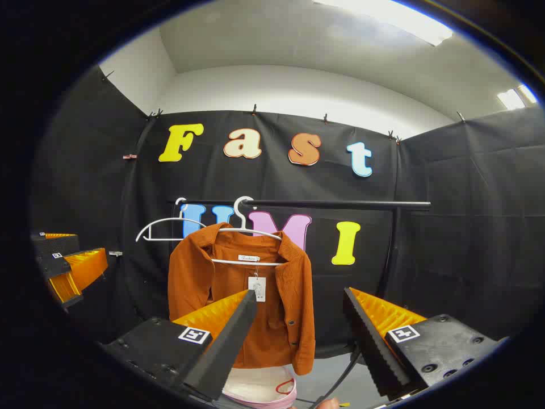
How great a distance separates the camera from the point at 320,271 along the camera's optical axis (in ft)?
3.226

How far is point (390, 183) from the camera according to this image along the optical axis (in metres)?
1.147

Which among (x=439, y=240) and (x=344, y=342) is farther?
(x=344, y=342)

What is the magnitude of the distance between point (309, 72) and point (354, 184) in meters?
1.546

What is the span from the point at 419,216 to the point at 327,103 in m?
1.291

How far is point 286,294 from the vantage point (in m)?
0.436

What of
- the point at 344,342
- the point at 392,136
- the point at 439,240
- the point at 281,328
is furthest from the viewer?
the point at 392,136

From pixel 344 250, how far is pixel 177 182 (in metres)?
1.124

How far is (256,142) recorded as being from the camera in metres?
1.101

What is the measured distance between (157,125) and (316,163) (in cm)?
120.5

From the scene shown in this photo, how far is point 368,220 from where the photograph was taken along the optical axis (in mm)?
1071

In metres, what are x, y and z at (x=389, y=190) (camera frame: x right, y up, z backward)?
(0.848, 0.123, -1.131)

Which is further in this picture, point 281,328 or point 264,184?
point 264,184

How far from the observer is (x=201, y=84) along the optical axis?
4.368ft

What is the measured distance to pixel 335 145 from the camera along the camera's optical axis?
1160mm

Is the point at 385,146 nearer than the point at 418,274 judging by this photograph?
No

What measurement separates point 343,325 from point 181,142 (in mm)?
1809

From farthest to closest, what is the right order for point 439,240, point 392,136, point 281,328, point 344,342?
point 392,136
point 344,342
point 439,240
point 281,328

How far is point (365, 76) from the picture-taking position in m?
1.571

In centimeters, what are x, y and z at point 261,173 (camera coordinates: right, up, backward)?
(-6.6, 21.0, -107.6)

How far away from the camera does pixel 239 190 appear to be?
3.432 feet

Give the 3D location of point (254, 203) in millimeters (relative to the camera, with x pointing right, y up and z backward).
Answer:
(-46, 4, -447)

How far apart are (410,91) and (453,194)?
7.189ft
